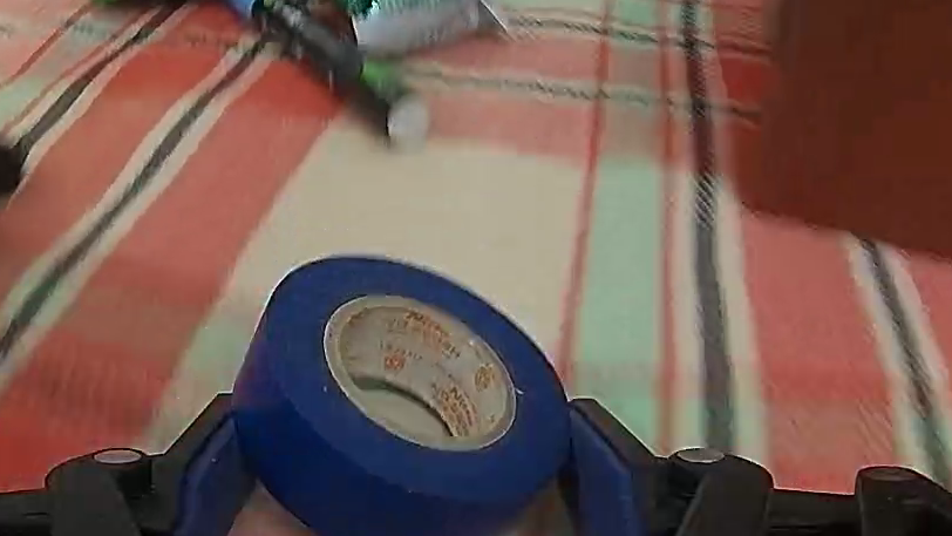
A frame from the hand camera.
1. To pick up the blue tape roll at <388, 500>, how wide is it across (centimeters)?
4.7 cm, roughly.
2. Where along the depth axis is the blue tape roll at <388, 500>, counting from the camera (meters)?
I'd estimate 0.109 m.
